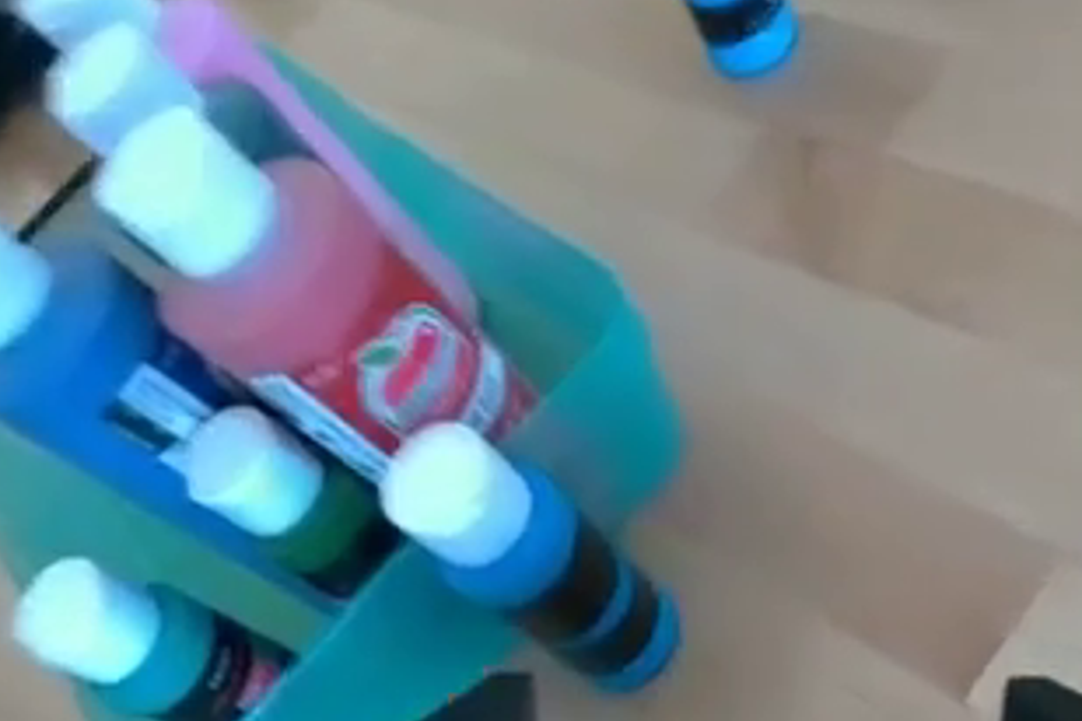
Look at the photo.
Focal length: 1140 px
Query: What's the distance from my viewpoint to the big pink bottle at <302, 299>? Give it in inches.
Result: 9.6
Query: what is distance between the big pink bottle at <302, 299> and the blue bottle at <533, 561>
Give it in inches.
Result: 3.0
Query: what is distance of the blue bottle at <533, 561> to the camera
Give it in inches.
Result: 10.4
